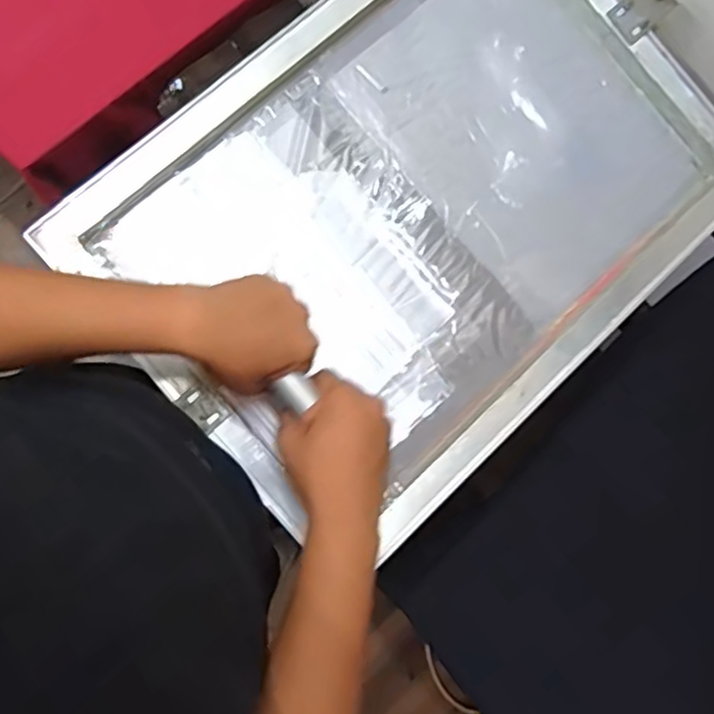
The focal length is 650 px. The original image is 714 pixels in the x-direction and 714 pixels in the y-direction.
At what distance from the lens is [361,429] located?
52.1cm

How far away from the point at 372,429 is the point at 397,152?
0.332 meters

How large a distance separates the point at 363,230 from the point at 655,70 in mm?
385

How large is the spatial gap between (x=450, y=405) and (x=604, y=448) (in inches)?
6.27

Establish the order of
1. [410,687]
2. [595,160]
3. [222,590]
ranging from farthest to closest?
[410,687] > [595,160] > [222,590]

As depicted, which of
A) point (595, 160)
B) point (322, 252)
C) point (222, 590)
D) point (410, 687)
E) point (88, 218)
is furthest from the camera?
point (410, 687)

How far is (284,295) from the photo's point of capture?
0.516 metres

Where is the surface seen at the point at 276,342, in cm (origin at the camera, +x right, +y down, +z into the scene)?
(-6.2, -1.1, 49.2)

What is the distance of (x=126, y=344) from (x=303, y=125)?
358 mm

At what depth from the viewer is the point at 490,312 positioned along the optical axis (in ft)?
2.362

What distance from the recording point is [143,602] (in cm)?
41.8

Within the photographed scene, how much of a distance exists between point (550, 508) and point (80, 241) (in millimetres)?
546

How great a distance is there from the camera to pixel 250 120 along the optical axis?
667 mm

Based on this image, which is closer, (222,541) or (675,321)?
(222,541)

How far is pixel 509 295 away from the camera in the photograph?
0.724 m

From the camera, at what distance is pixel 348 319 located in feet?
2.227

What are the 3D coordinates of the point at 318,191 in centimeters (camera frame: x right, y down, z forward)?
(-4.2, -17.6, 68.5)

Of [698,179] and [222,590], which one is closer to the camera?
[222,590]

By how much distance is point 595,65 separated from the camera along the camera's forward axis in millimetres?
761

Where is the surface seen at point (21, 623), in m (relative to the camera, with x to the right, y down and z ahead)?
(-0.208, 0.165, 0.388)

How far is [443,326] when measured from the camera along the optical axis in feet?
2.306

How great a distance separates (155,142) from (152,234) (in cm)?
9.0
